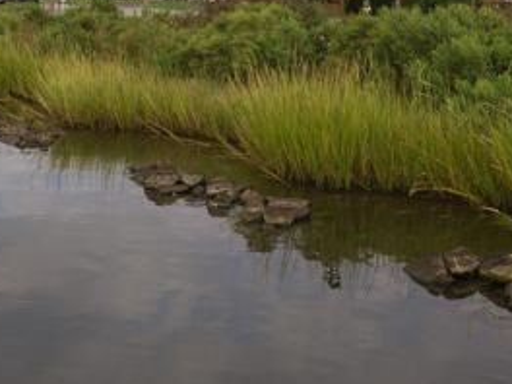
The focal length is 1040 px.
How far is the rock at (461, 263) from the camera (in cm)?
846.1
